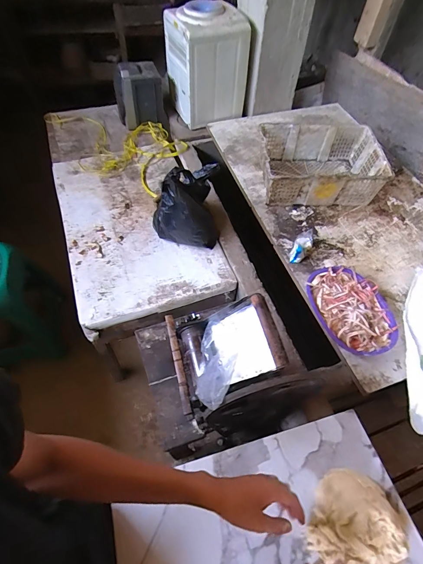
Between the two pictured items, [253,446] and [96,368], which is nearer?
[253,446]

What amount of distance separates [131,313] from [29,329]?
0.58m

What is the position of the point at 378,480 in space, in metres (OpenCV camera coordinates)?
(0.307, 0.365, 0.585)

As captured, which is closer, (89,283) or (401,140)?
(89,283)

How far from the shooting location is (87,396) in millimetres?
1440

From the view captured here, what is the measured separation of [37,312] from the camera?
1291 mm

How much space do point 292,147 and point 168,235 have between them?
2.403 feet

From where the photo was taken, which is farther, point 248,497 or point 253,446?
point 253,446

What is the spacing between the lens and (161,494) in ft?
1.36

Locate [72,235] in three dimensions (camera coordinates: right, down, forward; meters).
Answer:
(-0.540, -0.182, 1.233)

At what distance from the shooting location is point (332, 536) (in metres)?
0.51

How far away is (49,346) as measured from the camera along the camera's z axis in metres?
1.43

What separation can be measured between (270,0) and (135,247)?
120.1cm

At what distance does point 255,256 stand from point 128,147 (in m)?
0.86

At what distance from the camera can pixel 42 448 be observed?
1.252 ft

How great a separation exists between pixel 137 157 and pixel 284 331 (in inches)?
43.26

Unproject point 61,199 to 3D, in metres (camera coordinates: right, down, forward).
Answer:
(-0.627, -0.345, 1.327)

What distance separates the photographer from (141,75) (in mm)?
1608

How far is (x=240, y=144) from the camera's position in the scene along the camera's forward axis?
1.55 m

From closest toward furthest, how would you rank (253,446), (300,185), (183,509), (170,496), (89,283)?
(170,496), (183,509), (253,446), (89,283), (300,185)

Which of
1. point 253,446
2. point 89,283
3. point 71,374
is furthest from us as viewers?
point 71,374

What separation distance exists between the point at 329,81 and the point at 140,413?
6.668 ft

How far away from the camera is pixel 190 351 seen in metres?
0.71
